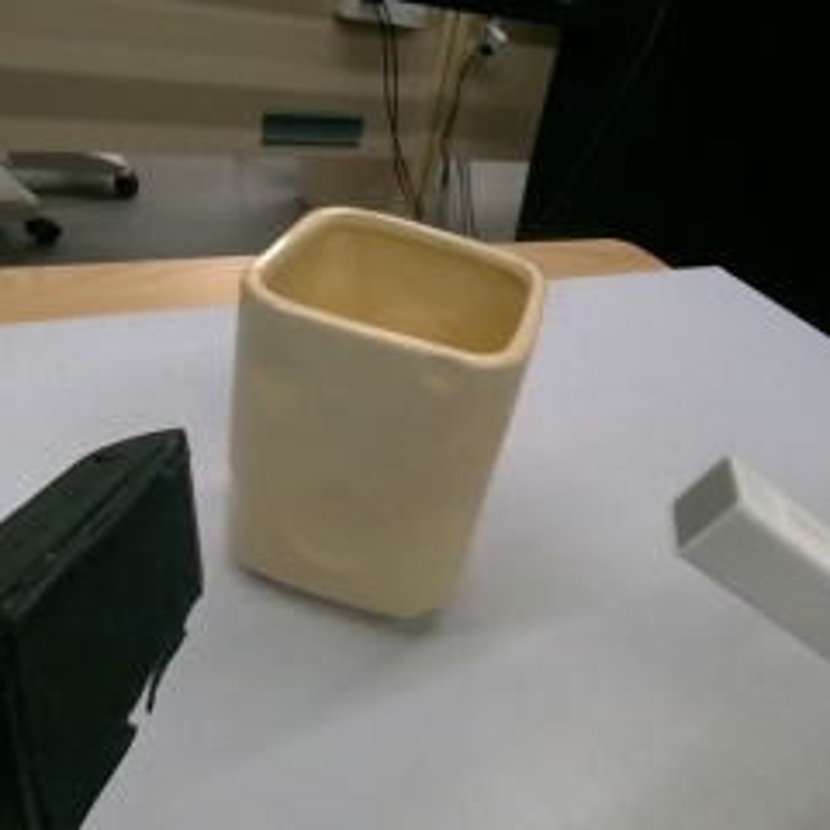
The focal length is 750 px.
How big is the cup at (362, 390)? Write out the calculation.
Physical size ≈ 12.9 cm
Endpoints: (300, 589), (416, 223)
Size in pixels = √((416 - 300)² + (589 - 223)²) = 384 px
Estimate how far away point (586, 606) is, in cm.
28.3
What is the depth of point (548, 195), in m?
1.510
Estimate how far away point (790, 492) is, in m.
0.374
